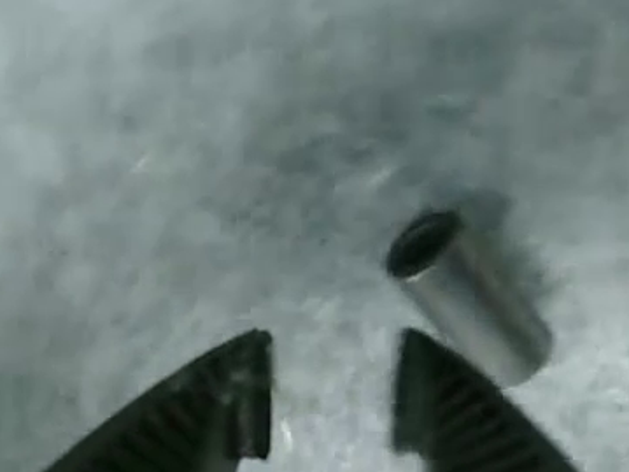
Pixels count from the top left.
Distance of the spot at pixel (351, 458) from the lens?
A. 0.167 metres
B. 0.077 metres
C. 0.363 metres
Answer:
A
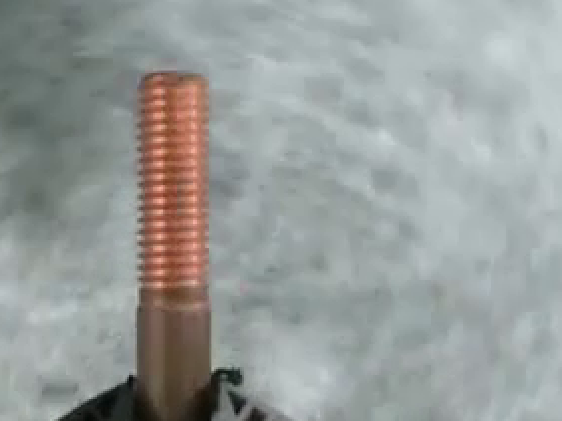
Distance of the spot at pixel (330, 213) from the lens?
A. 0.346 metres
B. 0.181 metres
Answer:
B
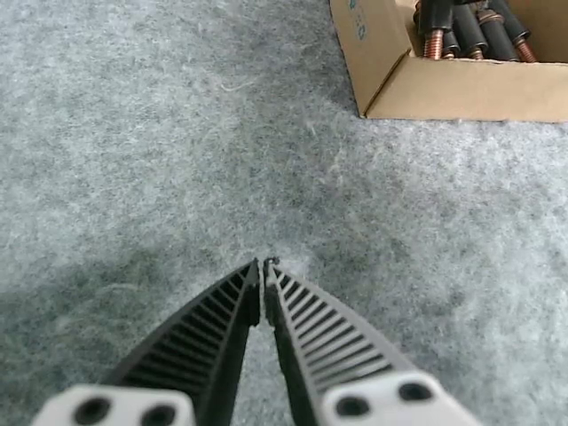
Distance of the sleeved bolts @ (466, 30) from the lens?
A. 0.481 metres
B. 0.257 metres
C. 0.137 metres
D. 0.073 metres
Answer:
B
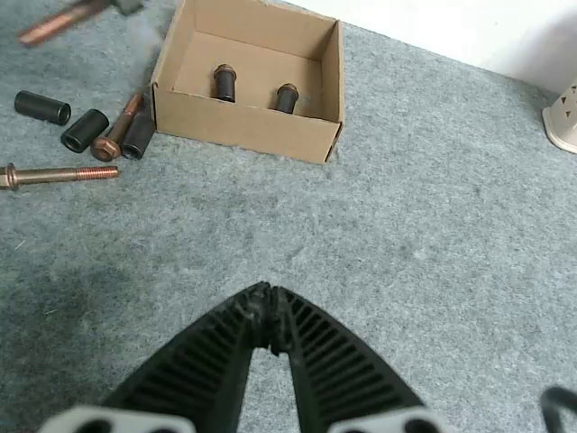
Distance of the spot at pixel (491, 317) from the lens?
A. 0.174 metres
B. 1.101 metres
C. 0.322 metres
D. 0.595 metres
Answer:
C
